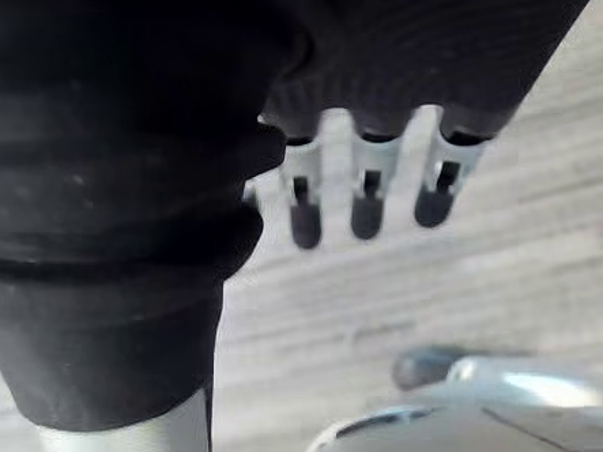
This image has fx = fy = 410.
Prompt: Of the point at (535, 433) and the point at (594, 357), which sits deeper in the scene?
Response: The point at (594, 357)

Prompt: What is the Euclidean distance between the point at (249, 406) and the point at (594, 357)? Roughly is fine.
Response: 489 mm

Prompt: In this picture, how far from the camera is the point at (365, 353)? Roughly is fine.
Response: 581 mm

Prompt: Camera distance of the point at (271, 309)? Roughly is fine.
Response: 650 mm

Prompt: depth from camera for the point at (369, 33)
Roughly is fine.
Response: 81 mm

Prompt: What's the camera's distance to the point at (249, 406)? Roughly is fine.
Response: 613 mm

